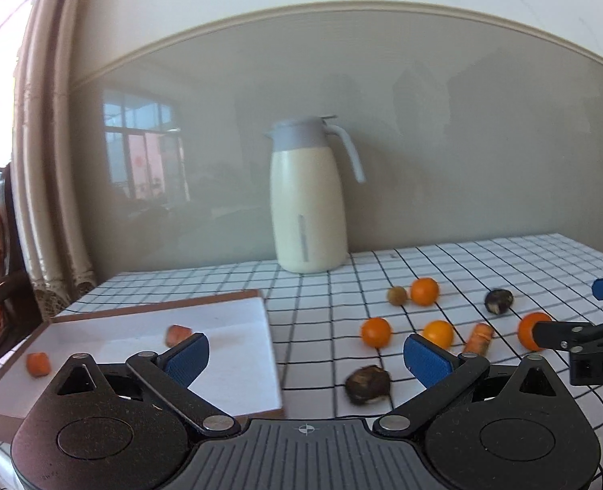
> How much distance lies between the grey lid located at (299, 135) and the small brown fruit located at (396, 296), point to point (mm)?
The distance of the grey lid located at (299, 135) from the small brown fruit located at (396, 296) is about 305 mm.
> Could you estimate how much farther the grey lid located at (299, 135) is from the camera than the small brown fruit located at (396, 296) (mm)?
From the viewpoint, the grey lid located at (299, 135) is farther than the small brown fruit located at (396, 296) by approximately 114 mm.
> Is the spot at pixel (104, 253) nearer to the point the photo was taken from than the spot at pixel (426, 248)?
Nope
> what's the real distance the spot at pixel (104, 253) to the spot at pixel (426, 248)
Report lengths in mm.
The vector from the spot at pixel (104, 253) to the spot at pixel (426, 248) has a length of 798 mm.
